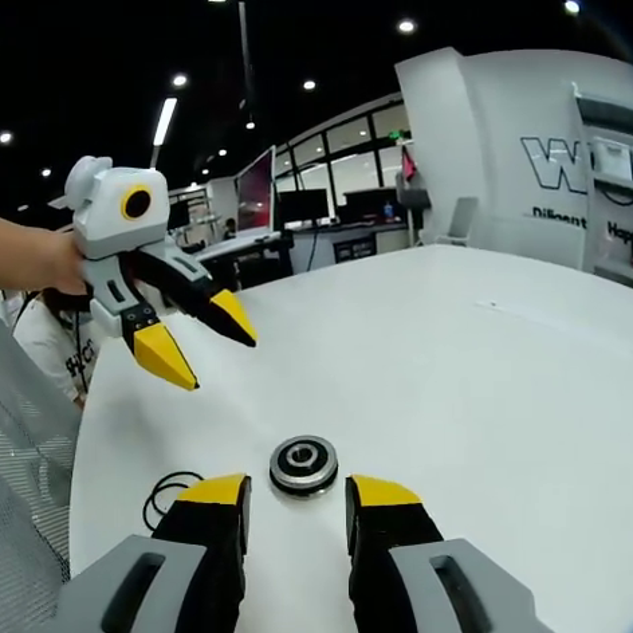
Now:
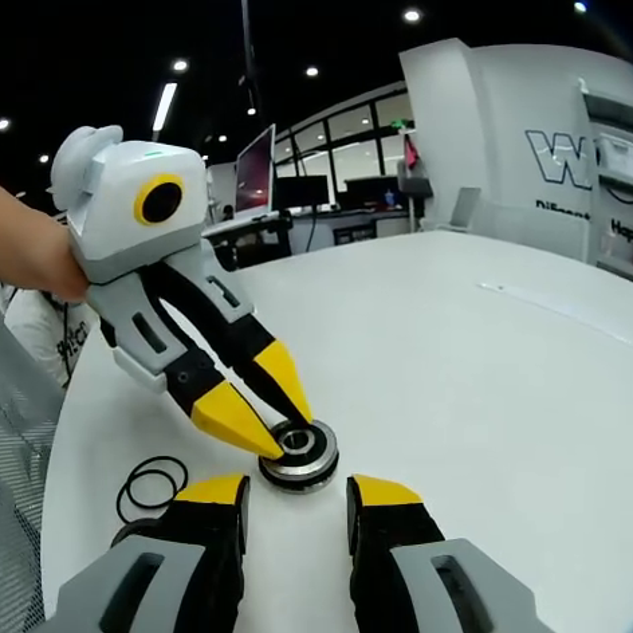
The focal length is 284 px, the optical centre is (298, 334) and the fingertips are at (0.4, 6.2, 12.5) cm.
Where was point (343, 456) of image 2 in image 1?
[342, 464]
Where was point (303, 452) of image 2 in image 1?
[307, 465]
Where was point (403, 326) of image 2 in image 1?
[398, 346]
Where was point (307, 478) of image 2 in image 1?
[310, 486]
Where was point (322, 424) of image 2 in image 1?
[324, 441]
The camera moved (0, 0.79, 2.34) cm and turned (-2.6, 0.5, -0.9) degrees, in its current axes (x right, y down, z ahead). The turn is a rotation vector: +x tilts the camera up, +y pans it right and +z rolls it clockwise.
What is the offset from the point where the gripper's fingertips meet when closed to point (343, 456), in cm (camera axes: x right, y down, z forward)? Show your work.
Same point in image 1: (342, 464)
Lens distortion: small
Corrected for the turn = (342, 464) rotated by (2.6, -0.5, 0.9) degrees = (337, 449)
Disparity in y = 449 - 456 = -7 px, too small to triangulate
Depth: about 15.2 cm
Right of the camera: about 2.7 cm
Down from the camera: about 7.0 cm
Offset = (right, down, depth) - fingertips = (2.7, 7.0, 15.2) - (0.4, 6.2, 12.5) = (2.3, 0.8, 2.7) cm
Would closing now pinch that exact spot? no
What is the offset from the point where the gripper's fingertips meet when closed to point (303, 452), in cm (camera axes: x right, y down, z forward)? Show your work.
Same point in image 1: (307, 465)
Lens distortion: small
Corrected for the turn = (307, 465) rotated by (2.6, -0.5, 0.9) degrees = (302, 450)
Disparity in y = 450 - 452 = -2 px, too small to triangulate
Depth: about 13.3 cm
Right of the camera: about 0.3 cm
Down from the camera: about 5.9 cm
Offset = (right, down, depth) - fingertips = (0.3, 5.9, 13.3) - (0.4, 6.2, 12.5) = (-0.1, -0.3, 0.8) cm
Would closing now pinch that exact spot? maybe
